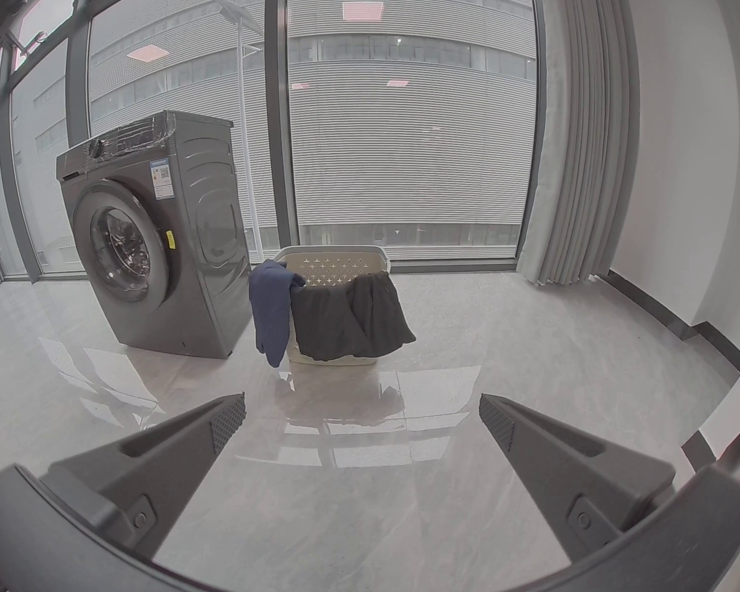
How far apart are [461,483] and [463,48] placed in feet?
5.972

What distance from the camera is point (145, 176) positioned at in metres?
0.489

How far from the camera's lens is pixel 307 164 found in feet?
3.983

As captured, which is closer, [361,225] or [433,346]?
[433,346]

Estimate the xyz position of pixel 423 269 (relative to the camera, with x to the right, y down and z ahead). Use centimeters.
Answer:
(32.3, -15.9, 149.4)

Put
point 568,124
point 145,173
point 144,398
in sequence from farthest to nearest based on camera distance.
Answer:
point 568,124
point 144,398
point 145,173

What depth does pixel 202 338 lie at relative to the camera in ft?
2.576

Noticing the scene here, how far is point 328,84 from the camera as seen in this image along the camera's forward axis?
39.63 inches

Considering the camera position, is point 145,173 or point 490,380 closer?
point 145,173

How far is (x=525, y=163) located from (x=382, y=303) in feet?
4.465

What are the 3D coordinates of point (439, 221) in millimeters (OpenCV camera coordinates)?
(416, -437, 1435)

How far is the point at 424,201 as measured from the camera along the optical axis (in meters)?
1.365

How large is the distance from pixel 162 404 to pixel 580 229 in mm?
2049

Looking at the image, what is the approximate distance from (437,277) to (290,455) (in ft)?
3.859

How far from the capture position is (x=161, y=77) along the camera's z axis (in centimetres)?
81.9

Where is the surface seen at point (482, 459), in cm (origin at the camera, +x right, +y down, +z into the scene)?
(29.1, 42.6, 57.0)

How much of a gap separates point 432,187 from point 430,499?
1383 mm

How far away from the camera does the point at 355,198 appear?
4.370 ft

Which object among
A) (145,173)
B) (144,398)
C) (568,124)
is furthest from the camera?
(568,124)

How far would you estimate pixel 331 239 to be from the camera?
1.445 metres

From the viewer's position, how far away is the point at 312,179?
125.8 centimetres

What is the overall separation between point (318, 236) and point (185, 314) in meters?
0.877
